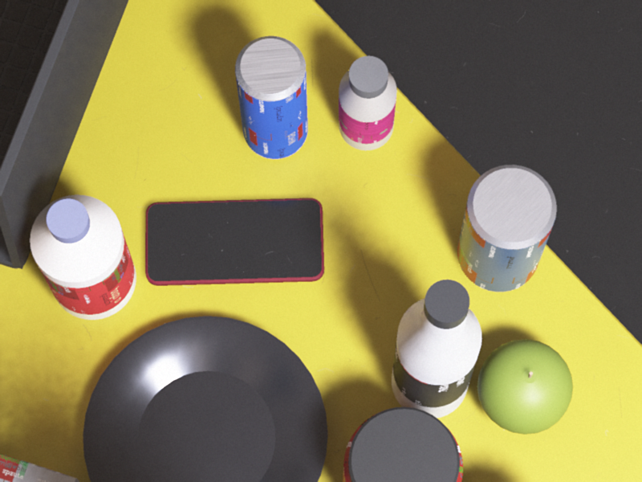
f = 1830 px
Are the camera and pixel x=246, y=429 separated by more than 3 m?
no
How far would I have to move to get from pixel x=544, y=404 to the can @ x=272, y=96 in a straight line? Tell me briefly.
Looks like 0.31 m.
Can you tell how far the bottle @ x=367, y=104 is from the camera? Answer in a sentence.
The camera is 1.41 m from the bottle @ x=367, y=104.
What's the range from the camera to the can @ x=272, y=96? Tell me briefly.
1.37 m or so.
